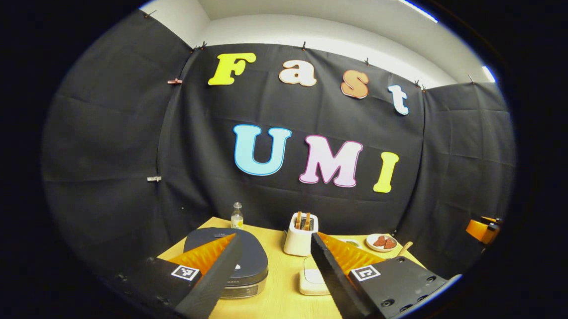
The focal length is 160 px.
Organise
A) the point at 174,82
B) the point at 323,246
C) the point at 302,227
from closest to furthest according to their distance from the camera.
the point at 323,246, the point at 302,227, the point at 174,82

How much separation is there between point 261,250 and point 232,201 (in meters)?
0.534

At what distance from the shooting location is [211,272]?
0.212 ft

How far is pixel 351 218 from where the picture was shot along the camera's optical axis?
0.855 meters

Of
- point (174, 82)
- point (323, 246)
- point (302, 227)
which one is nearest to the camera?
point (323, 246)

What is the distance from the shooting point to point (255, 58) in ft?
2.841

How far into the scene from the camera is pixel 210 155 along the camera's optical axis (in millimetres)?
864

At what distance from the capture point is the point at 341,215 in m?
0.864

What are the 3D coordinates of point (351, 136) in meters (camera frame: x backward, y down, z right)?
(-0.851, -0.148, 0.388)

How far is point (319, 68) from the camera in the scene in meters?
0.852

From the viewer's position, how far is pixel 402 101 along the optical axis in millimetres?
822

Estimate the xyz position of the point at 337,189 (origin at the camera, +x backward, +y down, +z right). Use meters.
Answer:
(-0.871, 0.193, 0.313)

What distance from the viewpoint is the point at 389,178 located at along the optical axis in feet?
2.726

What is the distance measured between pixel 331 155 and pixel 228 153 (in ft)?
1.955

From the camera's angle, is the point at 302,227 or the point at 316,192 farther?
the point at 316,192

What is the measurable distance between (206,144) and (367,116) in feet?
3.254

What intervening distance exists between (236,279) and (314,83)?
108.1 centimetres

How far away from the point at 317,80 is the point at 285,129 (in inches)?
16.22

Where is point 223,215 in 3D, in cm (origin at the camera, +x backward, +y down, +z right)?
(-87.1, 39.5, -37.0)

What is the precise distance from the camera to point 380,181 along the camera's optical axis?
83.8 cm

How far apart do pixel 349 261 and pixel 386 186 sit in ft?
3.167

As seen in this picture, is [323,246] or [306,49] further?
[306,49]

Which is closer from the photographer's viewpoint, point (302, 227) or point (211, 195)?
point (302, 227)
